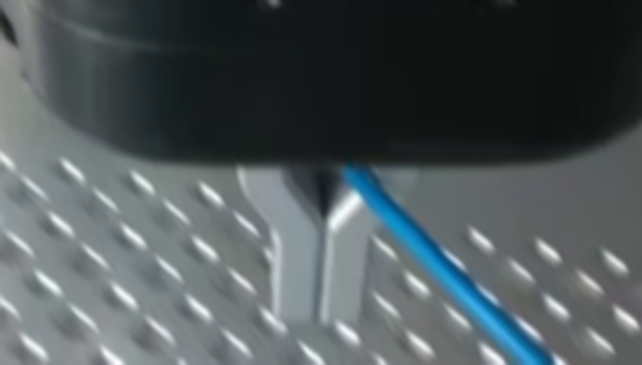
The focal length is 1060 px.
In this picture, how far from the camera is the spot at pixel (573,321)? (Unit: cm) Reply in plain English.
Estimated at 30.2 cm.

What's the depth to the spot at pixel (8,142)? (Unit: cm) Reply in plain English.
Approximately 30.2 cm.

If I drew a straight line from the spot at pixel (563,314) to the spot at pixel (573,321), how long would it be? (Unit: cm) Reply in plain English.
roughly 0.4 cm

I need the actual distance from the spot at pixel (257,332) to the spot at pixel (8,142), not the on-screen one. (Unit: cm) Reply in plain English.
Somewhere around 9.2 cm.

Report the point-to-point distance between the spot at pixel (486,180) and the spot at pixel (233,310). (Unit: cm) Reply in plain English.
Close to 9.5 cm.

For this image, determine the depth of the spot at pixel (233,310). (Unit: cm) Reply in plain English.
28.1 cm or so.

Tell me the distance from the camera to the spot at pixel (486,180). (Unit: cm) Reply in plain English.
Estimated at 33.1 cm.

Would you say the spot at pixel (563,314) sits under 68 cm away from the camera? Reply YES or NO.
YES

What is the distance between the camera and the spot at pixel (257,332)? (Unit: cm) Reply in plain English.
Its depth is about 27.8 cm.

